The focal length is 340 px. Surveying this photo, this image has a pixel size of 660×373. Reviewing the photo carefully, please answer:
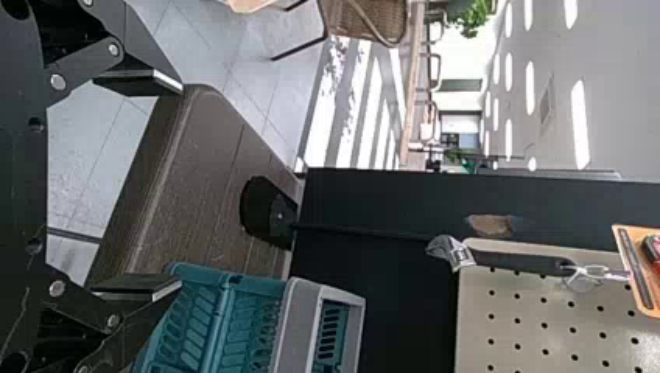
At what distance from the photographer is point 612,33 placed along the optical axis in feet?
8.712

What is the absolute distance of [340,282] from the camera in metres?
0.466

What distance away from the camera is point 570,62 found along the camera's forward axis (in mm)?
3062

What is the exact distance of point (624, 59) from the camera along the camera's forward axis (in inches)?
98.76

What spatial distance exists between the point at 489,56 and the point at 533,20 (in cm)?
60.4

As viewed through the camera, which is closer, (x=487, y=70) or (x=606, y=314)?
(x=606, y=314)

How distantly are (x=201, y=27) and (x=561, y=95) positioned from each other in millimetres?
3278

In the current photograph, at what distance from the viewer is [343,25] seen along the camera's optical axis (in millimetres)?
1360

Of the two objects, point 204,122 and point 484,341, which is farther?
point 484,341

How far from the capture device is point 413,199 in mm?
488

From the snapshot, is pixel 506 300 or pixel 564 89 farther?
pixel 564 89

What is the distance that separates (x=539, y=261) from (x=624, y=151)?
2.818 meters

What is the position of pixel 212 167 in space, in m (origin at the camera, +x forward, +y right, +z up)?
(0.336, -0.118, 0.018)

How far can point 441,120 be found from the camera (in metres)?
4.377

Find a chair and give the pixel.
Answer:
(371,19)

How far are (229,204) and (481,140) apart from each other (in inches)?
170.82

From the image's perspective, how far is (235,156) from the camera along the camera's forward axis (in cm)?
37.3

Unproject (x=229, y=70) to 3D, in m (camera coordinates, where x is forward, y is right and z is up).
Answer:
(1.352, -0.406, 0.463)
